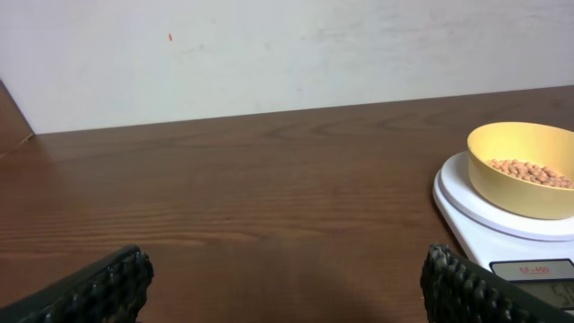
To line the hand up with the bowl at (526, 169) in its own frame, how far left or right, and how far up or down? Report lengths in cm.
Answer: right 24.6 cm, then down 6.6 cm
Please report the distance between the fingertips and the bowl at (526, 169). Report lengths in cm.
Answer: 32.1 cm
